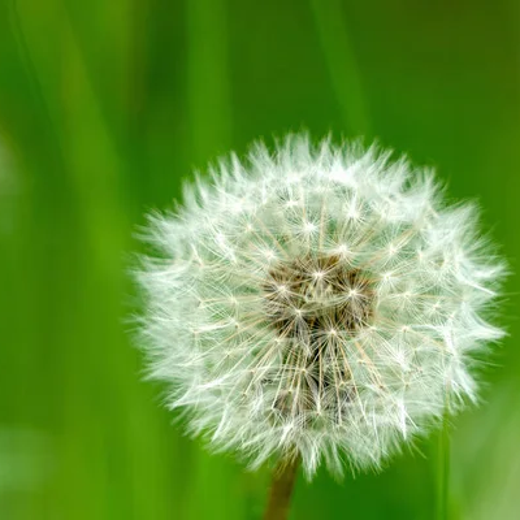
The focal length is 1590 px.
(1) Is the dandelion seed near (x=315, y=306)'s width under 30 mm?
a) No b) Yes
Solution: a
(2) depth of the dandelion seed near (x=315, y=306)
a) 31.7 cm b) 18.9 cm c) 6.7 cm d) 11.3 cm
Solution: b
